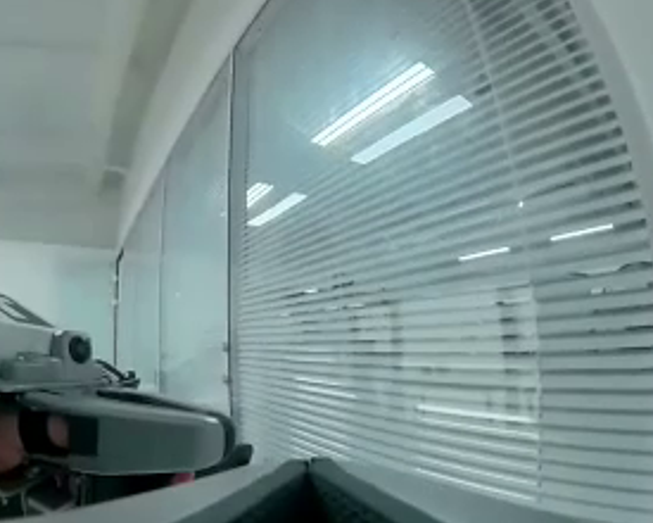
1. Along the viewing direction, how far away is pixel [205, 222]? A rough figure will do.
1.5 m
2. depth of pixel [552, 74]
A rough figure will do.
0.4 m
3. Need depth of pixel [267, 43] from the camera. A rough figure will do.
1.2 m
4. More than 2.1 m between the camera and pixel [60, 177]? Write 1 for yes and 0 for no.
1
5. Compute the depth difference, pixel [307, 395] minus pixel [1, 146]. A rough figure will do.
-2.5 m
